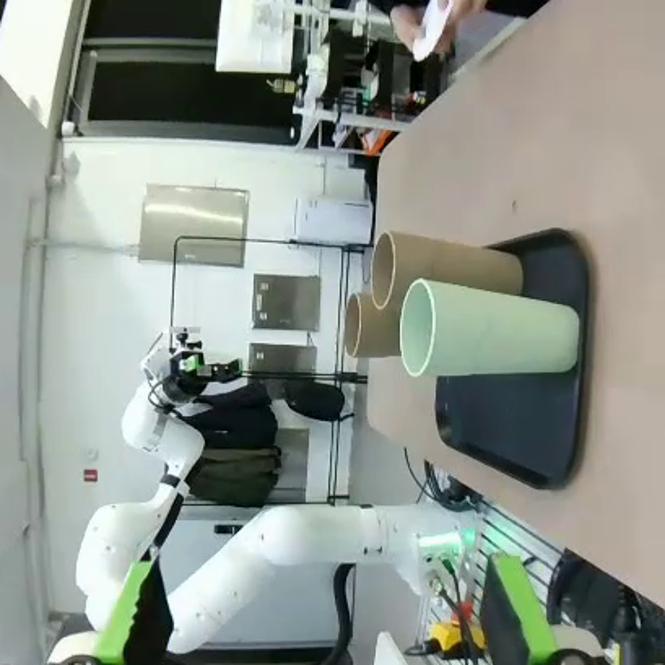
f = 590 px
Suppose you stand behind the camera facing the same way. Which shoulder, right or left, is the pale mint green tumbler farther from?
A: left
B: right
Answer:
A
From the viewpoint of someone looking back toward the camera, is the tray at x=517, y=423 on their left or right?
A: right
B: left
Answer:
B
